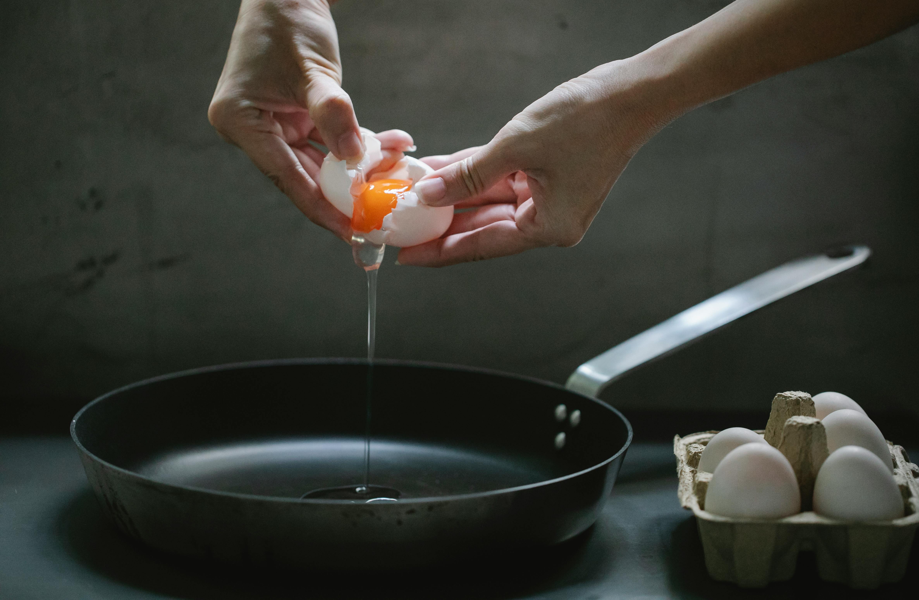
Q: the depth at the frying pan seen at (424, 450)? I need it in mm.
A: 629 millimeters.
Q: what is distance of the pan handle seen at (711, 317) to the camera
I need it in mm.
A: 597 millimeters.
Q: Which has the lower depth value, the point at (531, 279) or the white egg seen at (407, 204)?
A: The white egg seen at (407, 204).
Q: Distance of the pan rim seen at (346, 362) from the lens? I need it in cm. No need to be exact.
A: 64 centimeters.
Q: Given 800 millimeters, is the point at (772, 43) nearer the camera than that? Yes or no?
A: Yes.
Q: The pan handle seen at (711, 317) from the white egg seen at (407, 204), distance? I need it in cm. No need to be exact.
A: 16 centimeters.
